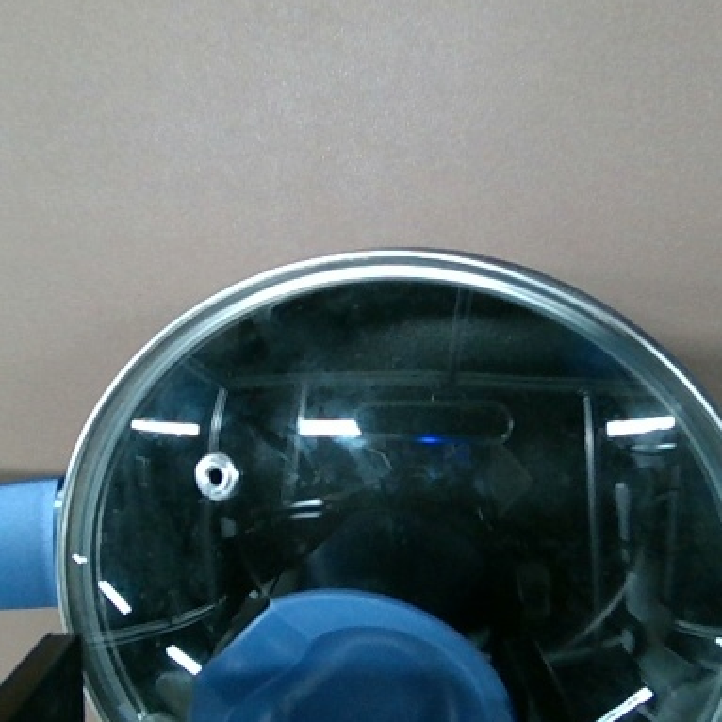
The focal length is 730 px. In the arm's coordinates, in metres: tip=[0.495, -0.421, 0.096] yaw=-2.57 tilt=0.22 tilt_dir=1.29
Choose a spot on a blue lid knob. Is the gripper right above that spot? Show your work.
Blue lid knob: pixel (362, 709)
Spot straight below the gripper: (291, 653)
Error right in the picture ≈ 0.021 m
Error up in the picture ≈ 0.014 m (measured in the arm's xy plane; from this camera angle, the point appears below the landing spot)
Picture right, in the arm's axes = (cos(yaw), sin(yaw)) = (cos(-2.57), sin(-2.57)) = (-0.841, -0.541)
Picture up, in the arm's axes = (-sin(yaw), cos(yaw)) = (0.541, -0.841)
Move = error right * picture right + error up * picture up = 0.021 * (-0.841, -0.541) + 0.014 * (0.541, -0.841) = (-0.010, -0.023) m
Target = tip + move = (0.495, -0.421) + (-0.010, -0.023) = (0.485, -0.444) m
Distance to move = sqrt((-0.010)^2 + (-0.023)^2) = 0.025 m
Lined up (within 0.02 m)? 0.025 >= 0.02, so no
